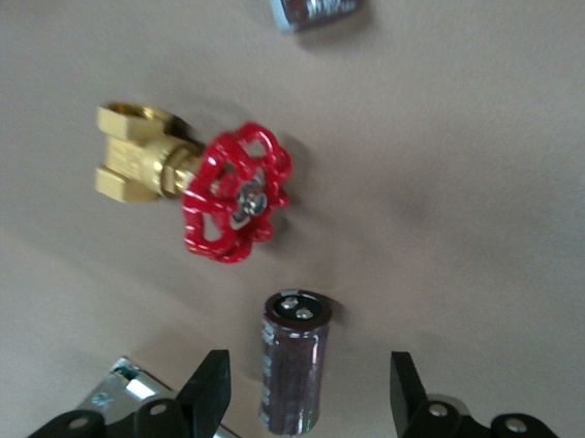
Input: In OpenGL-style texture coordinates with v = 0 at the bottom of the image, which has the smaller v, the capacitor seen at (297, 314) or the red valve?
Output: the capacitor
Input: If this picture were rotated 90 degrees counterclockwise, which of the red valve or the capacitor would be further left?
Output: the red valve
